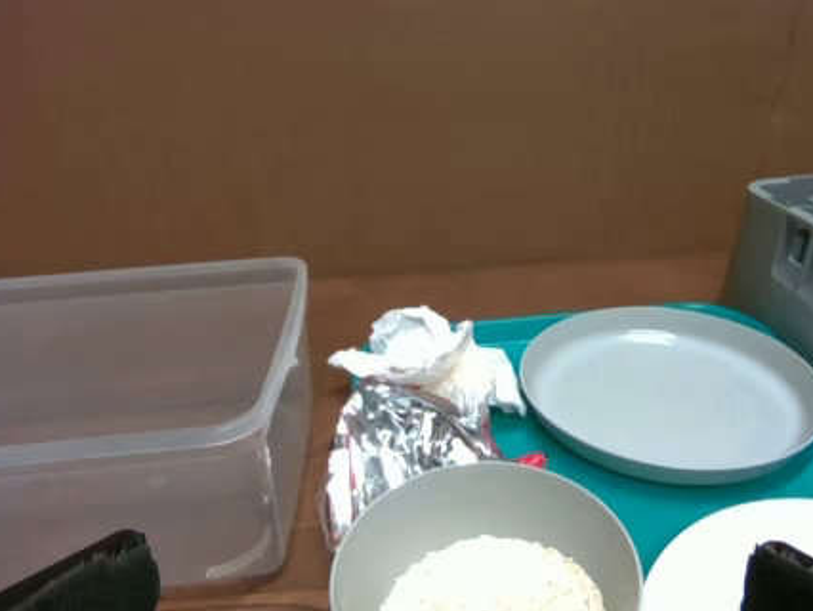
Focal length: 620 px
> the foil wrapper at x=405, y=436 less than 23 inches from the end effector fingertips
(yes/no)
Yes.
> Would a 4.7 inches advance of the TCP along its approach vector fall short of the white plate at x=672, y=394? (yes/no)
Yes.
> Find the left/right offset of the white plate at x=672, y=394 relative to the tips of the gripper. No need to be exact. Answer in a sentence.
It comes to 6 inches to the right.
